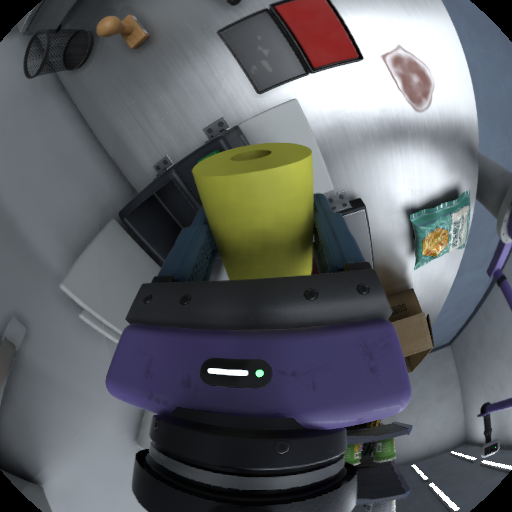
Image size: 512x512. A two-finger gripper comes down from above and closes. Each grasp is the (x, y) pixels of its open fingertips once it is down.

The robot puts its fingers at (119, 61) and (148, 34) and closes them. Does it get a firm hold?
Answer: No

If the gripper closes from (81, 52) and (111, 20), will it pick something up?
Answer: No

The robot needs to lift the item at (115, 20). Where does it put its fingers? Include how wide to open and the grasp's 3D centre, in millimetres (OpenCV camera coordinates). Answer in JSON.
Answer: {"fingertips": [[100, 45], [135, 9]], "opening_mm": 68, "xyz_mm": [-173, -284, 81]}

